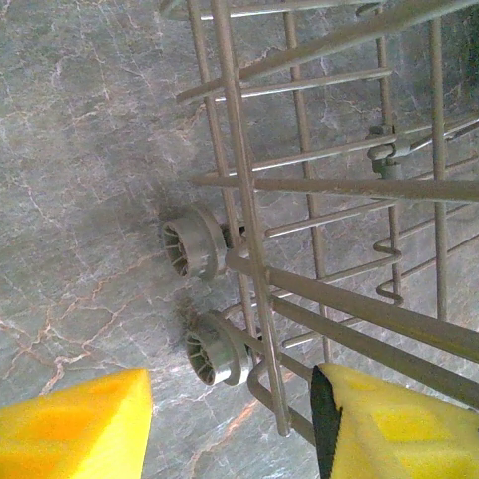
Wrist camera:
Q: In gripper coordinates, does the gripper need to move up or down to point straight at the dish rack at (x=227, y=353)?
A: Down.
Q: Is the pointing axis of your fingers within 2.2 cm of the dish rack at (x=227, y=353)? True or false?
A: False.
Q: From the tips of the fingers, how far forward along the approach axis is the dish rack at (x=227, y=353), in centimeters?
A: About 5.8 cm.
